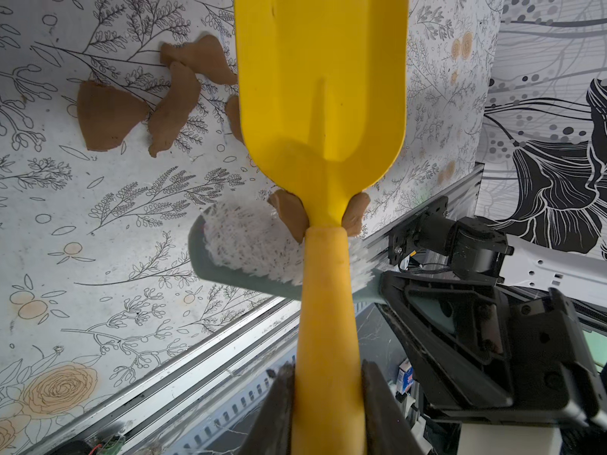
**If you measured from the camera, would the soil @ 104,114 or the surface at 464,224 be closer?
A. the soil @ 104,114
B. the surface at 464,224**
A

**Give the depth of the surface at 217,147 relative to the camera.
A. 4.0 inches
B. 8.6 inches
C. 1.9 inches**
B

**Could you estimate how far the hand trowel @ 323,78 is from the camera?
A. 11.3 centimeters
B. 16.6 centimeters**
A

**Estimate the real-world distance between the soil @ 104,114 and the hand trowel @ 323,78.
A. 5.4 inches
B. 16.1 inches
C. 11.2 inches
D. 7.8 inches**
A

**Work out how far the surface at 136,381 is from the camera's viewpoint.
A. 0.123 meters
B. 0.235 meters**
B

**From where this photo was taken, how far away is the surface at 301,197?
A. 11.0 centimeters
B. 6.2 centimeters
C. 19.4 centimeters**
A

